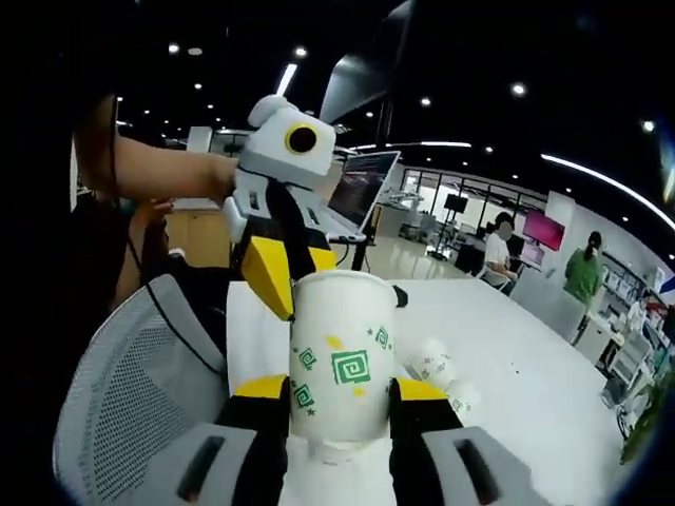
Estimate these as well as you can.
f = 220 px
How far back from the lens is pixel 213,123? Answer in a sentence.
Relative to the camera, pixel 213,123 sits at a depth of 406.8 cm.
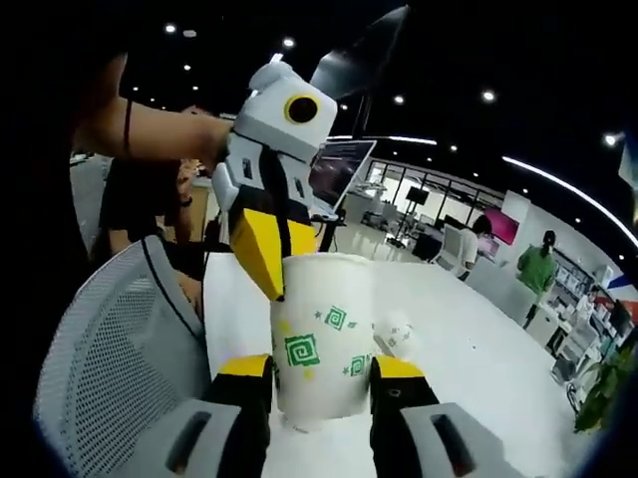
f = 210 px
How far back from the lens is pixel 317,324? Answer in a sentence.
Relative to the camera, pixel 317,324 sits at a depth of 9.5 cm.
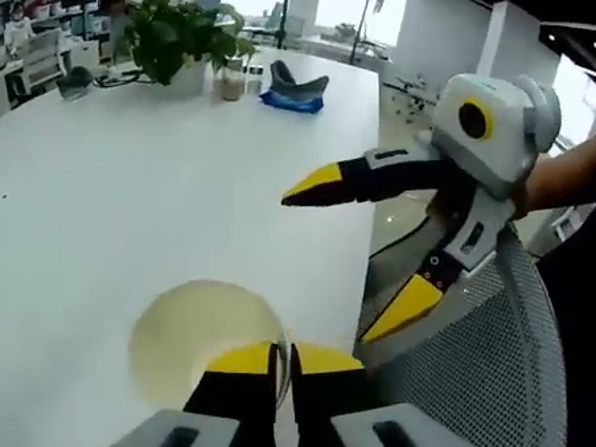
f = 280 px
How far back from the lens is pixel 416,13? Answer in a sentence.
Relative to the camera, pixel 416,13 sits at a depth of 381.4 cm.
